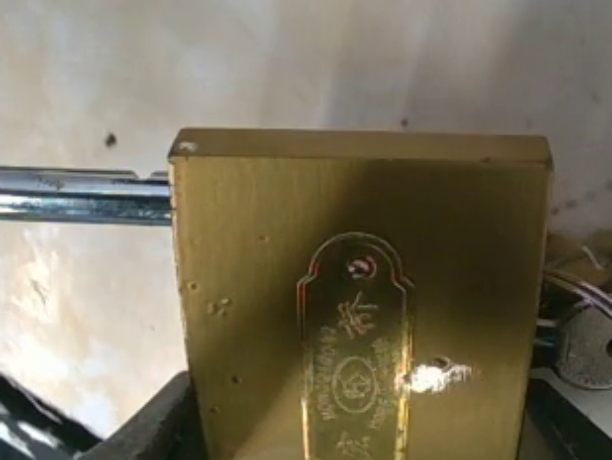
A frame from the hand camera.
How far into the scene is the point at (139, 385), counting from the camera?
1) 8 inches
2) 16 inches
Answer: 1) 8 inches
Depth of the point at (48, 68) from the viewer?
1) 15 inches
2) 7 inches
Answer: 2) 7 inches
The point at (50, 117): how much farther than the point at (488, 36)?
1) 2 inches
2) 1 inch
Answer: 1) 2 inches
